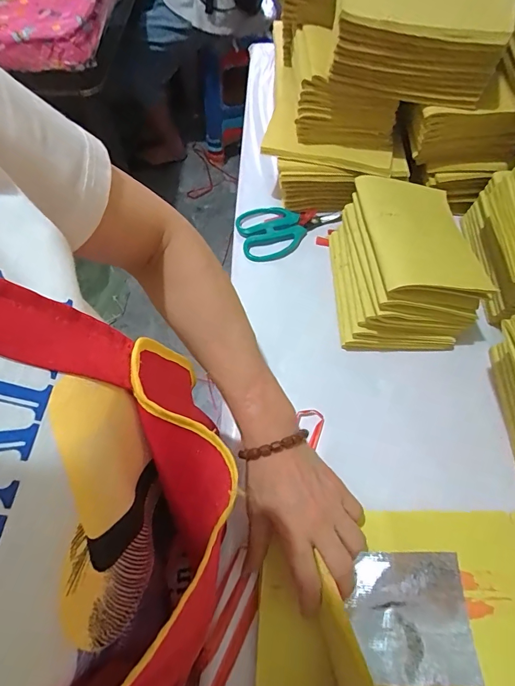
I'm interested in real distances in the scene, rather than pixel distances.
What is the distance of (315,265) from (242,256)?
3.98 inches

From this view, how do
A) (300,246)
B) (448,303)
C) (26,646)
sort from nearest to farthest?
(26,646), (448,303), (300,246)

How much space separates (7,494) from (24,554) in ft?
0.064

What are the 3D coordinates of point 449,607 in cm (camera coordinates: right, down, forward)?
(15.9, 21.9, 32.2)

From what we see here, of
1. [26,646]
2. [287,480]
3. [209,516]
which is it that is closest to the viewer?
[26,646]

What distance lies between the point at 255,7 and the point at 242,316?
1.572 m

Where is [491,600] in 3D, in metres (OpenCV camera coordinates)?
(0.195, 0.215, 0.325)

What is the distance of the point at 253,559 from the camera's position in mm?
324

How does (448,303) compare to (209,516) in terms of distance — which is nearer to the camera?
(209,516)

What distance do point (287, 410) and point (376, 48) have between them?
0.363m

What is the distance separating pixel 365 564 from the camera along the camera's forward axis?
33.2 centimetres

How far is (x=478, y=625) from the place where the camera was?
31.8 centimetres

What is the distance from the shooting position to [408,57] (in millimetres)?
390

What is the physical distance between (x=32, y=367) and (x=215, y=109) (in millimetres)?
1914

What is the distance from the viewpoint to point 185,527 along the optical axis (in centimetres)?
22.6

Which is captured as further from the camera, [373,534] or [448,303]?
[448,303]

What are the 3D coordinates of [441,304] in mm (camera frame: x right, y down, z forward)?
(180, -38, 382)

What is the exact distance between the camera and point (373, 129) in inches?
18.47

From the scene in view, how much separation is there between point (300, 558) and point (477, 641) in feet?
0.554

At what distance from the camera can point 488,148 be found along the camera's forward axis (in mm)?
456

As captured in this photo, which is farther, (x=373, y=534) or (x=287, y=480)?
(x=373, y=534)

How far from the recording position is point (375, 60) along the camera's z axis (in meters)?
0.396

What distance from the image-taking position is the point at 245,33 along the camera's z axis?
4.742 feet
